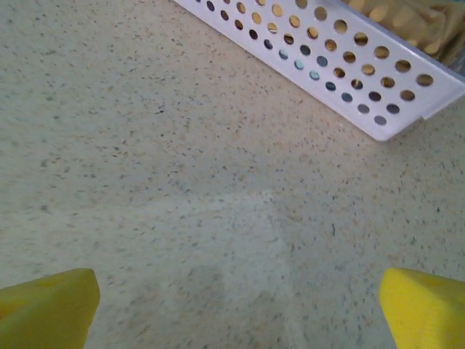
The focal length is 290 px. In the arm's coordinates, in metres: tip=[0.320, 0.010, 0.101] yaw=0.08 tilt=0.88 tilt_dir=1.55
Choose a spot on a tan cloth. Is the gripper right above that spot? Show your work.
Tan cloth: at (407, 14)
Spot straight below the gripper: (220, 292)
Gap right in the picture ~ 0.119 m
Gap up in the picture ~ 0.170 m
Picture right, in the arm's axes = (cos(yaw), sin(yaw)) = (cos(0.08), sin(0.08)) = (0.997, 0.080)
Picture up, in the arm's axes = (-sin(yaw), cos(yaw)) = (-0.080, 0.997)
Move = gap right * picture right + gap up * picture up = 0.119 * (0.997, 0.080) + 0.170 * (-0.080, 0.997) = (0.105, 0.179) m
Target = tip + move = (0.320, 0.010) + (0.105, 0.179) = (0.425, 0.189) m
Distance to move = sqrt(0.105**2 + 0.179**2) = 0.208 m
Lined up (within 0.02 m)? 0.208 >= 0.02, so no
